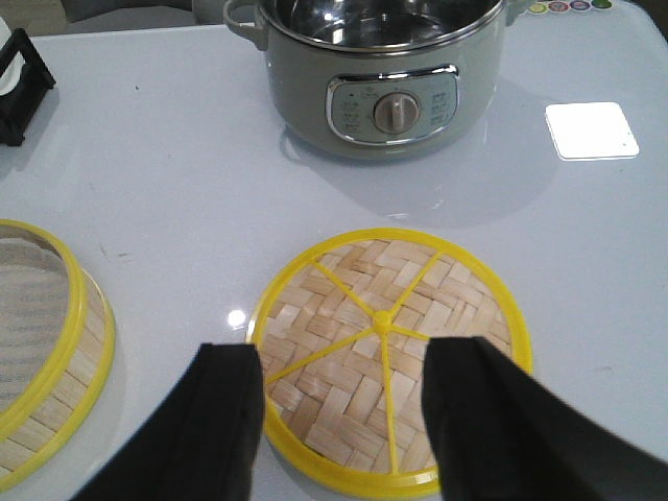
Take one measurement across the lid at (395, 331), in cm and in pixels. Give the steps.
Actual size ≈ 22.1 cm
Edges: (293, 465), (460, 248)
Apparent size = √((460 − 293)² + (465 − 248)²) = 274 px
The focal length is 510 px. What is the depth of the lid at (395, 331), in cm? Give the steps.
Depth = focal length × actual size / apparent size = 510 × 22.1 / 274 = 41.1 cm
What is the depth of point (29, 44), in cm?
62.6
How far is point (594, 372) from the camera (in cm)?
39.6
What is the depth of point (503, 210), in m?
0.498
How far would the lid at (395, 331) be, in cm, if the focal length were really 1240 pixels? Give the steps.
Depth = focal length × actual size / apparent size = 1240 × 22.1 / 274 = 100.0 cm
